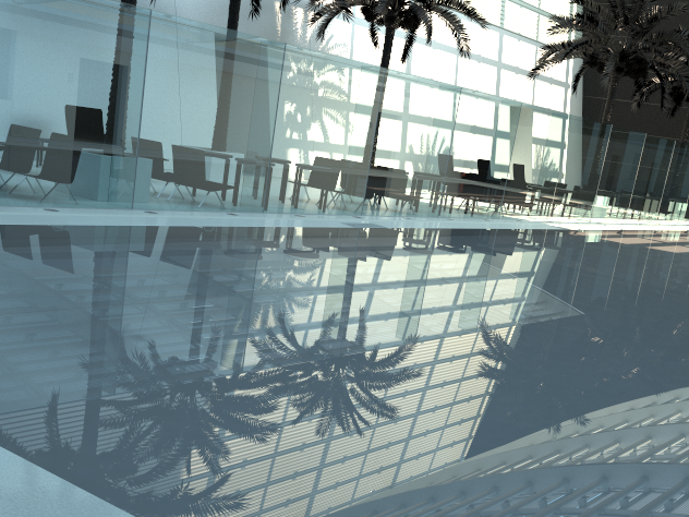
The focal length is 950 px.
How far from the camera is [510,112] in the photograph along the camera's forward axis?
22.0m

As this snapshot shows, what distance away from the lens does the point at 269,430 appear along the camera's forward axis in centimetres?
500

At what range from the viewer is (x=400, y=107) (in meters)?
18.4

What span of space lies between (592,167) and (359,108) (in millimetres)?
11258

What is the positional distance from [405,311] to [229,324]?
2290mm

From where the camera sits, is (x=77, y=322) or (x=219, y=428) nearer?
(x=219, y=428)

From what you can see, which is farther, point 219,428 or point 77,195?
point 77,195

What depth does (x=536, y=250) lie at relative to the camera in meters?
17.2

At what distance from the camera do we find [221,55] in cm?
1432

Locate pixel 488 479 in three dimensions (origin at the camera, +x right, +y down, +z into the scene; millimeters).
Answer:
(739, 1124, 4775)

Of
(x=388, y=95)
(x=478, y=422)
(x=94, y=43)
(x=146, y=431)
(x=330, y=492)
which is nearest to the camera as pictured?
(x=330, y=492)

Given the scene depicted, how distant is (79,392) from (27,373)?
1.31 ft

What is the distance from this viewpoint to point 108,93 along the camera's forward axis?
1275 cm

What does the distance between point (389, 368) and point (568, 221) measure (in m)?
19.8

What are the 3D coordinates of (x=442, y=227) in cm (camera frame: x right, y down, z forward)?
(188, -57, 1874)

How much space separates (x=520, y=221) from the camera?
23.0 meters

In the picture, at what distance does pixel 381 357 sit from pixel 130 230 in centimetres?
553

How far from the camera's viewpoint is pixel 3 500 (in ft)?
11.8

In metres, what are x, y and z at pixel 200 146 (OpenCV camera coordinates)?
(-2.13, -1.62, 14.29)

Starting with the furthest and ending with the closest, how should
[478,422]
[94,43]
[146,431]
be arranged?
[94,43]
[478,422]
[146,431]

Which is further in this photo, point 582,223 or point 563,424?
point 582,223

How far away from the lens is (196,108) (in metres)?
14.1

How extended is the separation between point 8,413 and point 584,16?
26228 millimetres
